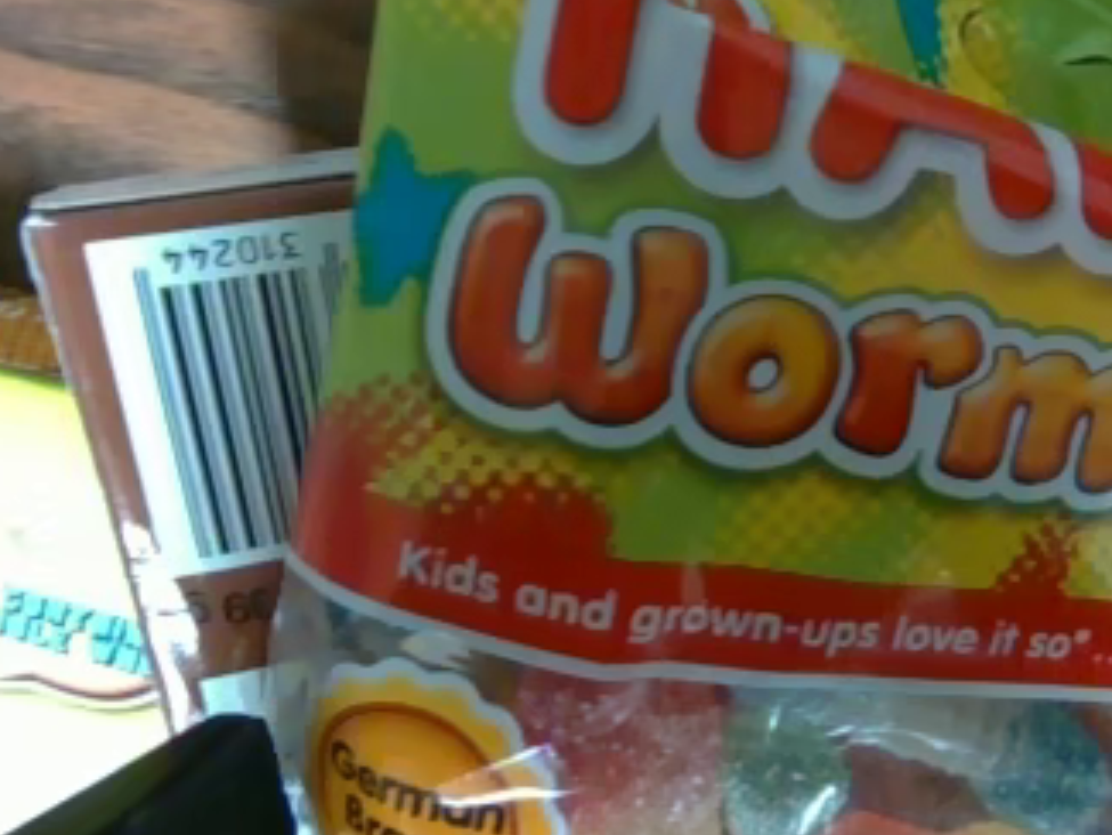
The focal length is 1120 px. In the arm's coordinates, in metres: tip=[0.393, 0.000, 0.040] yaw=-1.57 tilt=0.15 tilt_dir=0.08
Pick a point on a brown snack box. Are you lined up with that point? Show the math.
Brown snack box: at (186, 261)
Where the gripper would land: (714, 778)
Gap right in the picture ≈ -0.045 m
Gap up in the picture ≈ 0.043 m
Picture right, in the arm's axes = (cos(yaw), sin(yaw)) = (cos(-1.57), sin(-1.57)) = (0.001, -1.000)
Picture up, in the arm's axes = (-sin(yaw), cos(yaw)) = (1.000, 0.001)
Move = gap right × picture right + gap up × picture up = -0.045 × (0.001, -1.000) + 0.043 × (1.000, 0.001) = (0.043, 0.045) m
Goal = tip + move = (0.393, 0.000) + (0.043, 0.045) = (0.436, 0.045) m
Distance to move = √(0.043² + 0.045²) = 0.062 m
Lined up (within 0.02 m)? 0.062 ≥ 0.02, so no
